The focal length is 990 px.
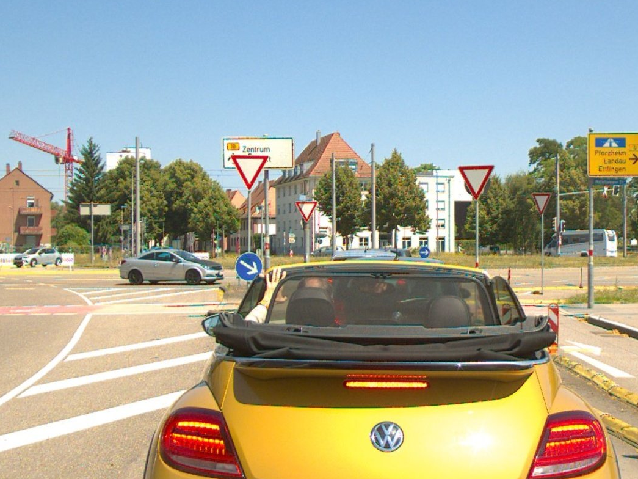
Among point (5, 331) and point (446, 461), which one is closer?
point (446, 461)

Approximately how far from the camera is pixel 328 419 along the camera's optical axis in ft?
11.0

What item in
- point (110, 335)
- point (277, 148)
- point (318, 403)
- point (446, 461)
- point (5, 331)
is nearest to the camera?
point (446, 461)

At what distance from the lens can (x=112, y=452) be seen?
24.8ft

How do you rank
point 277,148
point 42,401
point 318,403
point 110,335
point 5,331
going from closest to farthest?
point 318,403 < point 42,401 < point 110,335 < point 5,331 < point 277,148

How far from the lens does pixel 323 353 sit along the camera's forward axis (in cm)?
365

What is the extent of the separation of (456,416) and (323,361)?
0.55m

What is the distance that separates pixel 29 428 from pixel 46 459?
155 centimetres

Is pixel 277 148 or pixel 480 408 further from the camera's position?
pixel 277 148

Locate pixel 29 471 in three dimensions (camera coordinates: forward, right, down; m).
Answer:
(6.97, -2.00, 1.53)

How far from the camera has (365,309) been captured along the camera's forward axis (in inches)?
181

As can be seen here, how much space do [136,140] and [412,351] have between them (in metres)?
69.3

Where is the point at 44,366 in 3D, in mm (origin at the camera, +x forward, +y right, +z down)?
(13651, -3706, 1644)

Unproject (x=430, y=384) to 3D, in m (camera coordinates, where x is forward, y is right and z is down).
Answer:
(3.41, 0.39, 0.48)

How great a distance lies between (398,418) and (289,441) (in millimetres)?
372

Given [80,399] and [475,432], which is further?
[80,399]

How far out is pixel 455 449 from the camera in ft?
10.6

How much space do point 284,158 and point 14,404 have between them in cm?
1601

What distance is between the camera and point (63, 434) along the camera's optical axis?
8.37 metres

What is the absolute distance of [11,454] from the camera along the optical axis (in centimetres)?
762

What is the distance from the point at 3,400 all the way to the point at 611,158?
61.6 ft

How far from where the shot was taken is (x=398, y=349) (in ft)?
11.8

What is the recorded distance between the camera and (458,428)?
329cm
